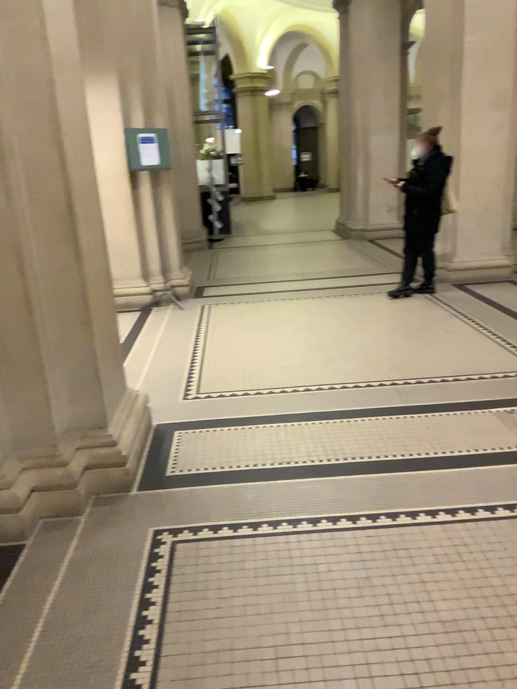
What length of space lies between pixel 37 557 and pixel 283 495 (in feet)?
3.34

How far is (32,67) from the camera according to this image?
2172mm

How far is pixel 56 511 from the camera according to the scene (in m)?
2.46

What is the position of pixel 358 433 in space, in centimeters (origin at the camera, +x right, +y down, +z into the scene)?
(54, 52, 305)

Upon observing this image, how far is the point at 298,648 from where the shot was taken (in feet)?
5.63

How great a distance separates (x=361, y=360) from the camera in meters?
4.09

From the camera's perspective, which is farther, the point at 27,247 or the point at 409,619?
the point at 27,247

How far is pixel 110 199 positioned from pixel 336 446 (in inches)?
69.1

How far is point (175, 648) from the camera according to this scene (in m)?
1.75

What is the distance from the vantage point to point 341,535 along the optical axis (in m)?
2.19

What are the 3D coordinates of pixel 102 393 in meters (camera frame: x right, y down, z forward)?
(-0.72, 0.26, 2.65)

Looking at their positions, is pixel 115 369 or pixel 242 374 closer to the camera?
pixel 115 369

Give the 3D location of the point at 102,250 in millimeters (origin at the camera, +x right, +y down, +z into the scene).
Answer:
(-715, -400, 2623)

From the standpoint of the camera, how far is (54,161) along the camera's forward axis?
2307mm

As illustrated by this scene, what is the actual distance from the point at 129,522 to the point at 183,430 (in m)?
0.86

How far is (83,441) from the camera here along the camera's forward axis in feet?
8.45

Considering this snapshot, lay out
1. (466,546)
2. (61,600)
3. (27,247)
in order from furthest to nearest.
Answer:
(27,247) > (466,546) > (61,600)

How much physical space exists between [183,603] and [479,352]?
9.71ft

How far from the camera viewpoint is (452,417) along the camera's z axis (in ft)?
10.4

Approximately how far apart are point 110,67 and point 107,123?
0.31 meters

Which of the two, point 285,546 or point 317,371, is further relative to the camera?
point 317,371

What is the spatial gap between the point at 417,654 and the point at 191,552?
883 millimetres

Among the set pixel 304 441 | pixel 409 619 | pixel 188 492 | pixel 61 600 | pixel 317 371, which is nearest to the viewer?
pixel 409 619
